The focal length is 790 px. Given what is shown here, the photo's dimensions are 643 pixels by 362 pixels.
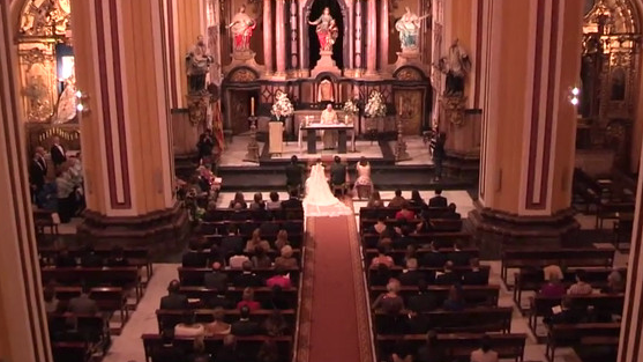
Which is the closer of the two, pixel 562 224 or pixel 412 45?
pixel 562 224

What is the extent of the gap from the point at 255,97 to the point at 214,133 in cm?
398

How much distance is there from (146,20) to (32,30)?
387 inches

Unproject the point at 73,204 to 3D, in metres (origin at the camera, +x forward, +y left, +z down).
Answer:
(18.03, 5.68, 0.53)

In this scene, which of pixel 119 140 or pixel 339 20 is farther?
pixel 339 20

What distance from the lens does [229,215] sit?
1588 cm

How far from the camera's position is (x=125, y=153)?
14.8 metres

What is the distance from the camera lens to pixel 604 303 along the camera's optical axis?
1124 centimetres

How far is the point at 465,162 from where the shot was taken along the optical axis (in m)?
21.3

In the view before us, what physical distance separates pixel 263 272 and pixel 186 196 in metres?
5.42

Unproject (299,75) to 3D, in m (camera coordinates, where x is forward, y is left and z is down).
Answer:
(27.16, 0.75, -3.61)

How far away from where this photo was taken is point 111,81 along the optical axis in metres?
14.5

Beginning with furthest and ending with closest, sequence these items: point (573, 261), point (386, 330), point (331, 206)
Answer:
point (331, 206), point (573, 261), point (386, 330)

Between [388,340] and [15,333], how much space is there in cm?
456

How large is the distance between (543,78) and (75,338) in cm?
898

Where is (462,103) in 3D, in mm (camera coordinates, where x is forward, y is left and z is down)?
(21021, -3752, -2059)

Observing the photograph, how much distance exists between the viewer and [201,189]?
1856cm

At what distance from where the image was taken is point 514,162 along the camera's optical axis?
47.7ft

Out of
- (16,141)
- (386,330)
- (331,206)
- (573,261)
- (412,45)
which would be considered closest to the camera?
(16,141)

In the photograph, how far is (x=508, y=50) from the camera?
14.0 meters

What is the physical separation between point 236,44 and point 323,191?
32.1 feet

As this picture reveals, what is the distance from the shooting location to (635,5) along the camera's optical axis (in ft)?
70.7

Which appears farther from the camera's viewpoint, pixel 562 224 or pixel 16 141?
pixel 562 224
